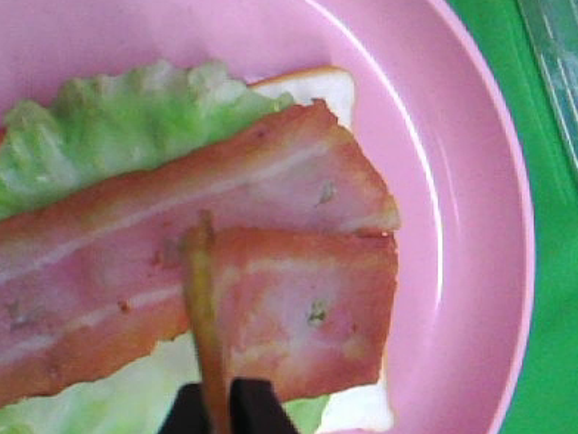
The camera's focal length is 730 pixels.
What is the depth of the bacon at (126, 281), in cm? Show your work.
Physical size ≈ 4.3 cm
Edges: (92, 187), (151, 349)
Size in pixels = √((151 − 92)² + (349 − 187)²) = 172 px
Depth = focal length × physical size ÷ size in pixels = 730 × 4.3 ÷ 172 = 18.2 cm
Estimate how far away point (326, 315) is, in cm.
19.5
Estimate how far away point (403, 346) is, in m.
0.231
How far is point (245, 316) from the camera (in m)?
0.186
